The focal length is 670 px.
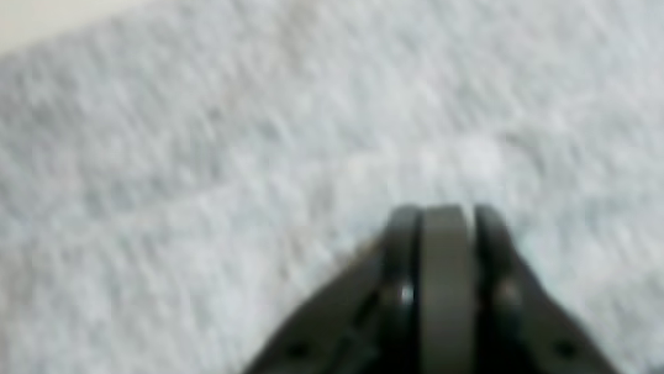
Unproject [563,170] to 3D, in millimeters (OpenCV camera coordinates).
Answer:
(44, -3, 124)

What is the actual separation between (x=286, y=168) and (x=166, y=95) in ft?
0.106

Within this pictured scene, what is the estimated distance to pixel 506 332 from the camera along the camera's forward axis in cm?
8.8

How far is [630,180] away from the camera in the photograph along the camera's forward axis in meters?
0.121

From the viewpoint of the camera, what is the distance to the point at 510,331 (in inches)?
3.43

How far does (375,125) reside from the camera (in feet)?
0.464

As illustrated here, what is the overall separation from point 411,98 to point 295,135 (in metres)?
0.025

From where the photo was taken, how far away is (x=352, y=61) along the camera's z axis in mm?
145

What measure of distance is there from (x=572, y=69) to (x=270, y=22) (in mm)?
64

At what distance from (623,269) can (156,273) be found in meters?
0.091

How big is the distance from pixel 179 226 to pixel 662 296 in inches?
3.72

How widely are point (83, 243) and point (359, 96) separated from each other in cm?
6.4

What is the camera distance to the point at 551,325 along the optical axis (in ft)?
0.284

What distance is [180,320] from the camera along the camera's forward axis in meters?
0.135

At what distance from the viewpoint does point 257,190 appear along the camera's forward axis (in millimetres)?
141

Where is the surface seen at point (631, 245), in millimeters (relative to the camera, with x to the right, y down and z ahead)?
(56, 10, 118)

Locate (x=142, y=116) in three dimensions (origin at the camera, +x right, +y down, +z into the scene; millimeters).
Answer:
(-39, -14, 154)

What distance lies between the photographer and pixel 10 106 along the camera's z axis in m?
0.163
